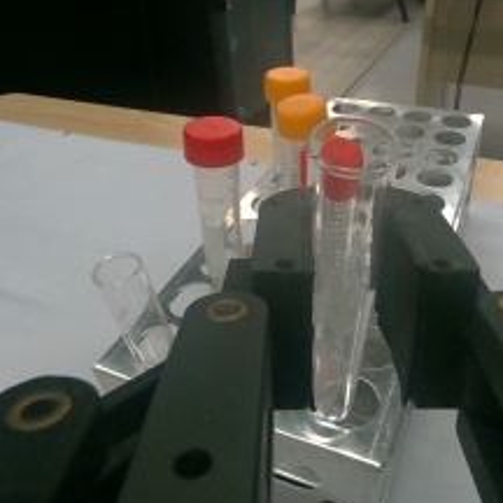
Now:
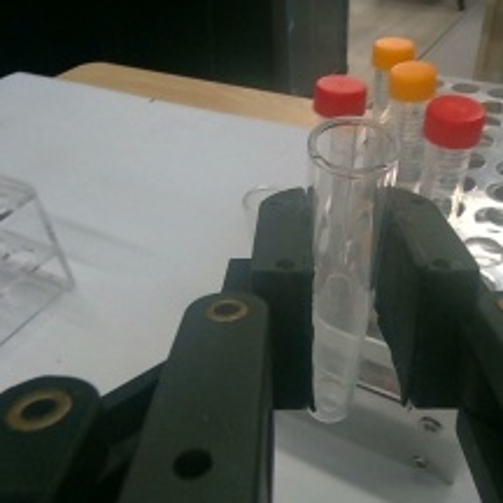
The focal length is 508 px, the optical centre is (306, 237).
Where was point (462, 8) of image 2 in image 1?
[405, 20]
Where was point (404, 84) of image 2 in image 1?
[290, 119]
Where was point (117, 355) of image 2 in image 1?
out of view
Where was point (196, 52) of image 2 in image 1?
[136, 74]
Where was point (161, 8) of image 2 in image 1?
[96, 31]
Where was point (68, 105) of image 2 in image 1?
out of view
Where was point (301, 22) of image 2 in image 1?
[243, 40]
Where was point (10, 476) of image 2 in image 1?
on the gripper
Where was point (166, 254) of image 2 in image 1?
[66, 310]
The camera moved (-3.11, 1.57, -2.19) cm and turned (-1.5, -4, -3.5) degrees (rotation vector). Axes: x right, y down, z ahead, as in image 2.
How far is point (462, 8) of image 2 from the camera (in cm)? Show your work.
Same point in image 1: (405, 20)
Lens distortion: small
Without the rotation = (405, 20) rotated by (1.5, 4, 3.5) degrees = (458, 8)
Parallax in x = 458 - 462 = -4 px, too small to triangulate
Depth by eye ≈ 317.0 cm
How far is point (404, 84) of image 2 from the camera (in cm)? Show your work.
Same point in image 1: (290, 119)
Lens distortion: small
Without the rotation = (290, 119) rotated by (1.5, 4, 3.5) degrees = (333, 105)
Parallax in x = 333 - 404 = -71 px
Pixels from centre = 333 - 306 = 27 px
Depth = (focal length · move right - pixels from centre · move ahead) / parallax = (508 · (-3.11) - 27 · (-2.19)) / (-71) = (-1579.88 - (-59.13)) / (-71) = -1520.75 / (-71) = 21.4 cm
